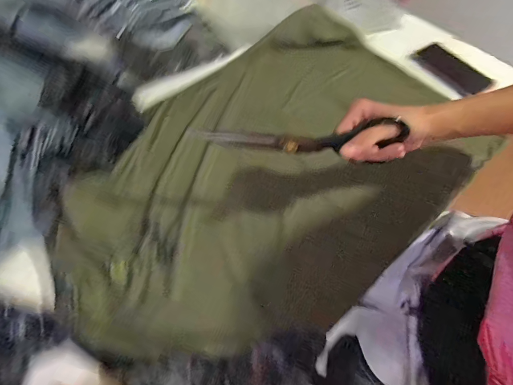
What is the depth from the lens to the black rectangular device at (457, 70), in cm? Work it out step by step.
Opposite edges: (419, 49), (482, 92)
Real span across the view: about 16.3 cm
Apparent span = sqrt((482 - 419)^2 + (92 - 49)^2) = 76 px
Focal length: about 300 px
Depth = focal length * real span / apparent span = 300 * 16.3 / 76 = 64.3 cm
